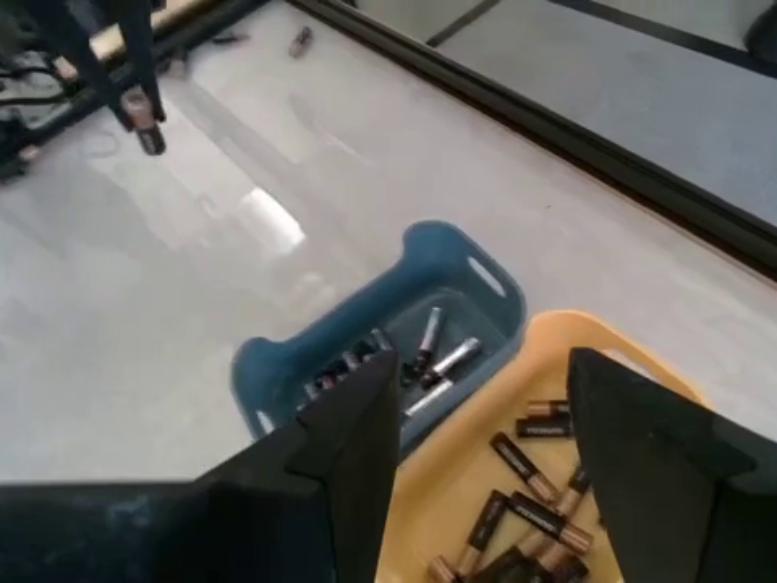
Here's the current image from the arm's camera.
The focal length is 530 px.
Tell me: does a rightward step of the gripper take it away from the orange tray at <523, 485>? Answer yes or no.
Answer:
No.
Which side of the blue tray at <426, 360> are the jaws on in the picture, left or right?
Answer:
Right.
Toward the orange tray at <523, 485>, does the blue tray at <426, 360> need to move up or down in the image?
Answer:
Down.
If the gripper travels 30 cm the way it's pointing, do its fingertips pass the point level with the blue tray at <426, 360>? Answer yes or no.
Answer:
Yes.
